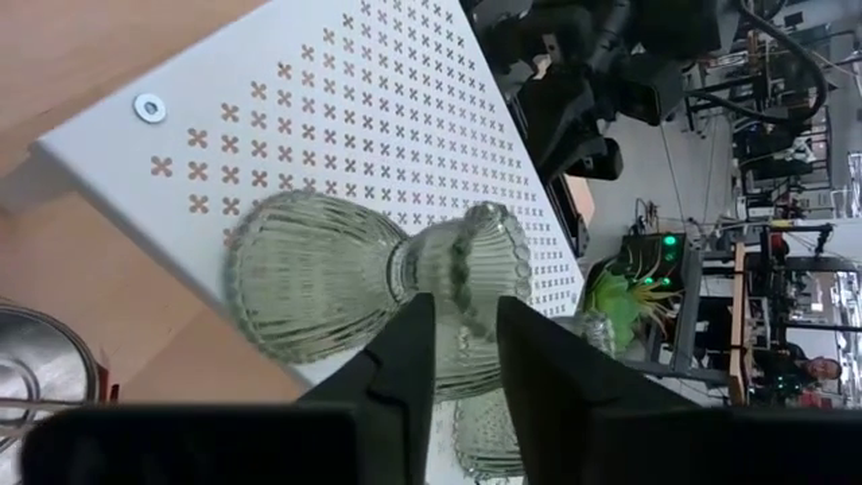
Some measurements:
What's the spacing between the jaw tips and the metal tin at pixel 49,368 in inches?

Roughly 6.8 inches

